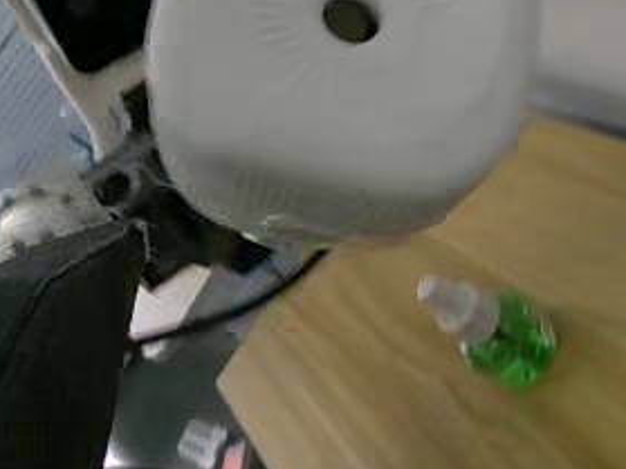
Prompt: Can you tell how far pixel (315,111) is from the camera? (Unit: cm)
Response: 11.6 cm

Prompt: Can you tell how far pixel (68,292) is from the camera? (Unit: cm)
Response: 8.4 cm

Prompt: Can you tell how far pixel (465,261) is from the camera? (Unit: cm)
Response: 52.2 cm

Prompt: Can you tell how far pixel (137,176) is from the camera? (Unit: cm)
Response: 24.5 cm

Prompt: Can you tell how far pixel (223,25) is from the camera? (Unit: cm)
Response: 11.6 cm

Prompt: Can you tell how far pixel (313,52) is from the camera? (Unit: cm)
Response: 11.8 cm

